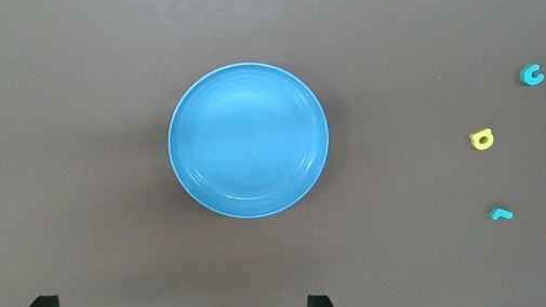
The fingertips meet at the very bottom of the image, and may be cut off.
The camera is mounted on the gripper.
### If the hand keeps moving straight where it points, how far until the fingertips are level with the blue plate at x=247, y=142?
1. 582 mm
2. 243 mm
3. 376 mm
3. 376 mm

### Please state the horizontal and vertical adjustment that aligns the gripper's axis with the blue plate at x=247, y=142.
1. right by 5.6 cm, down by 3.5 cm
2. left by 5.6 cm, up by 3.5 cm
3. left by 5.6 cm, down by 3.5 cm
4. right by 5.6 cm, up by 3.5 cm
4. right by 5.6 cm, up by 3.5 cm

